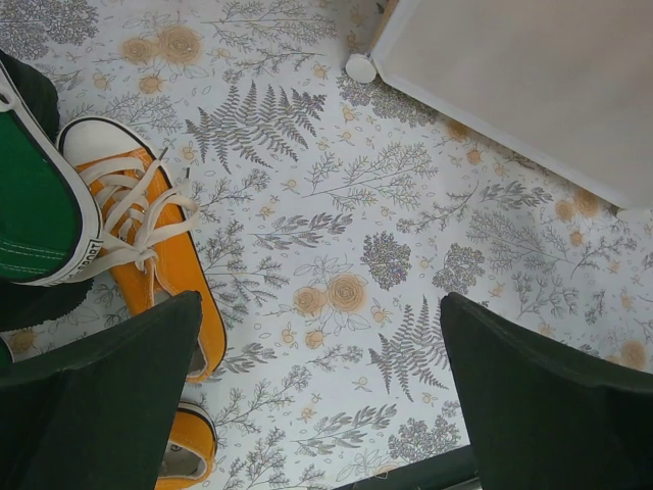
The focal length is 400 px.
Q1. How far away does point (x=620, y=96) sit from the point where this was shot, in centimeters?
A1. approximately 36.4 centimeters

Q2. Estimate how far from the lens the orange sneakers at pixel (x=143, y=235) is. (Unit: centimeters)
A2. approximately 30.1 centimeters

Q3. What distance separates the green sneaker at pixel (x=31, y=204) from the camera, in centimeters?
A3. approximately 20.1 centimeters

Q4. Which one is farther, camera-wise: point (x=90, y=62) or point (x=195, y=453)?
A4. point (x=90, y=62)

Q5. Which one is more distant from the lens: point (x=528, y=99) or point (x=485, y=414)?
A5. point (x=528, y=99)

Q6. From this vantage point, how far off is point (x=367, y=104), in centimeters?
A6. approximately 46.1 centimeters

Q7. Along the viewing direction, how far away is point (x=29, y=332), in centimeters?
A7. approximately 33.0 centimeters

